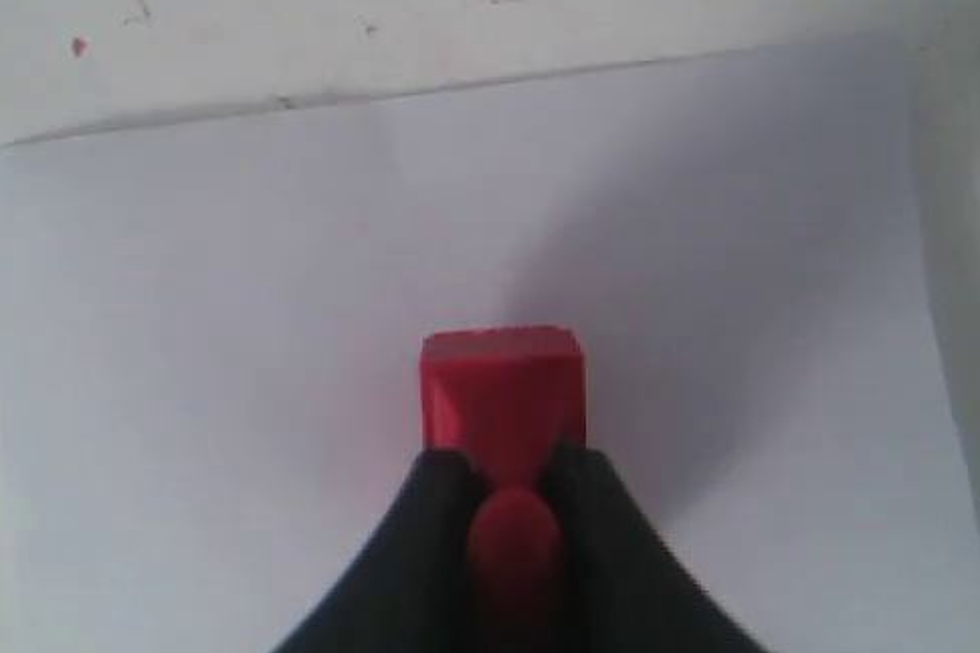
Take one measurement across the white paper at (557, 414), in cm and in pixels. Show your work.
True span ≈ 15.0 cm
Opposite edges: (11, 482), (938, 368)
Apparent span = √((938 - 11)² + (482 - 368)²) = 934 px
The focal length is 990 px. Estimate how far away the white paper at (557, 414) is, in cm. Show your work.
Distance = focal length × true span / apparent span = 990 × 15.0 / 934 = 15.9 cm
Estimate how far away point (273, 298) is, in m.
0.158
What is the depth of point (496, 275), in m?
0.159
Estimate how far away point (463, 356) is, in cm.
11.9
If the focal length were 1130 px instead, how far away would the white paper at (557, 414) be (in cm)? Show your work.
Distance = focal length × true span / apparent span = 1130 × 15.0 / 934 = 18.1 cm
